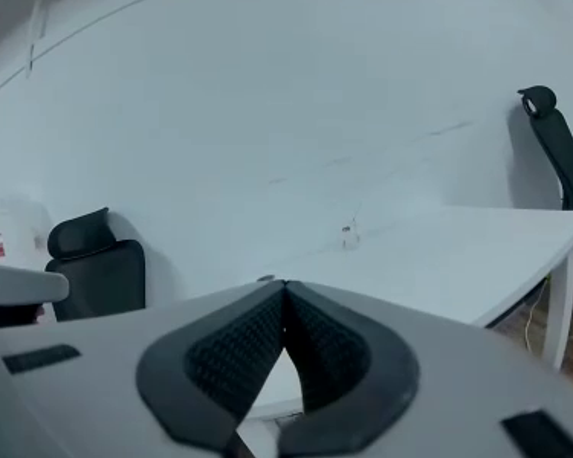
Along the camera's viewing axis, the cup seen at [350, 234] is 78.6 centimeters out.
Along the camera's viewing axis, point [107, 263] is 81.5 centimeters out.
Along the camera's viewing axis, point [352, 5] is 73.8 centimeters out.
